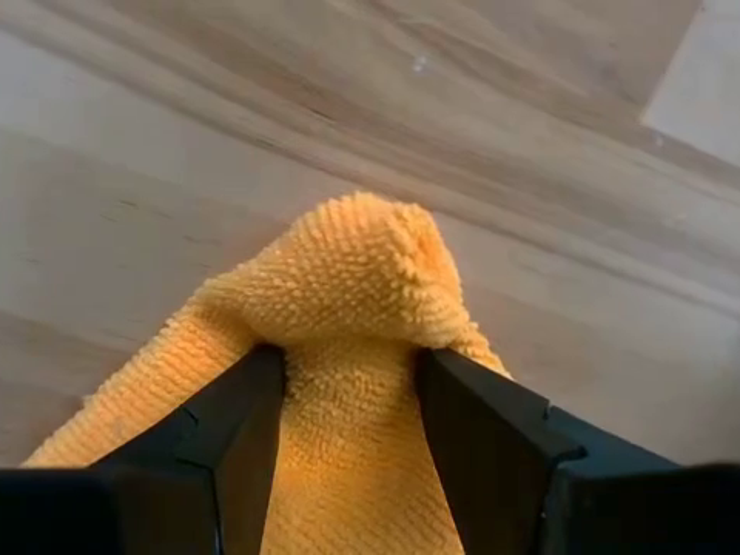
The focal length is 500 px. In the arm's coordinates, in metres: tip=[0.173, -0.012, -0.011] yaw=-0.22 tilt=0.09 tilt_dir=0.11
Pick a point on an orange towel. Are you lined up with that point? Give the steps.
Orange towel: pixel (336, 309)
Where the gripper would land: (355, 363)
Error right in the image ~ -0.006 m
Error up in the image ~ 0.016 m
Image right, in the arm's axes = (cos(yaw), sin(yaw)) = (cos(-0.22), sin(-0.22)) = (0.976, -0.218)
Image up, in the arm's axes = (-sin(yaw), cos(yaw)) = (0.218, 0.976)
Move = error right * image right + error up * image up = -0.006 * (0.976, -0.218) + 0.016 * (0.218, 0.976) = (-0.002, 0.017) m
Target = tip + move = (0.173, -0.012) + (-0.002, 0.017) = (0.171, 0.005) m
Distance to move = sqrt((-0.002)**2 + 0.017**2) = 0.017 m
Lined up (within 0.02 m)? 0.017 < 0.02, so yes
